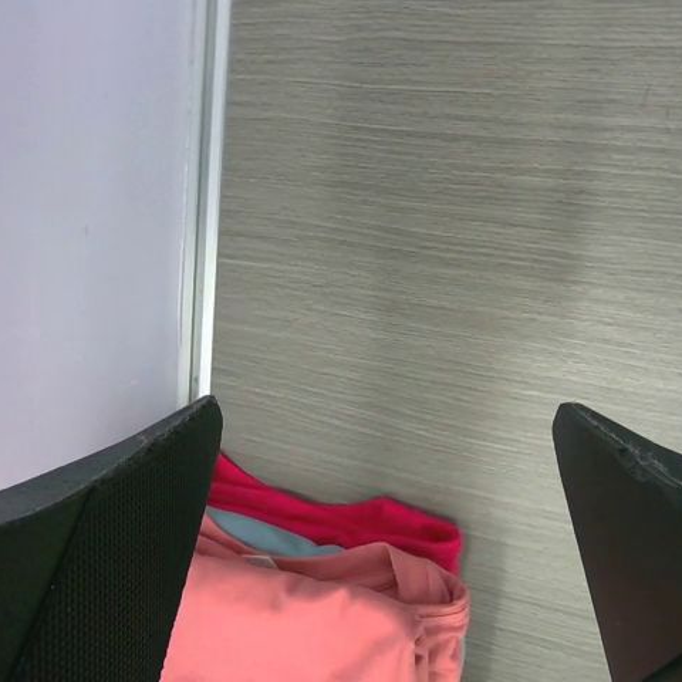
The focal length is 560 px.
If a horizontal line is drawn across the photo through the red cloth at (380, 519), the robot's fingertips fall above it.
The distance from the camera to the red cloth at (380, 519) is 0.386 m.
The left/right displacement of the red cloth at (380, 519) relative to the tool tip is 0.013 m left.
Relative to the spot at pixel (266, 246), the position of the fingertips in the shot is lower.
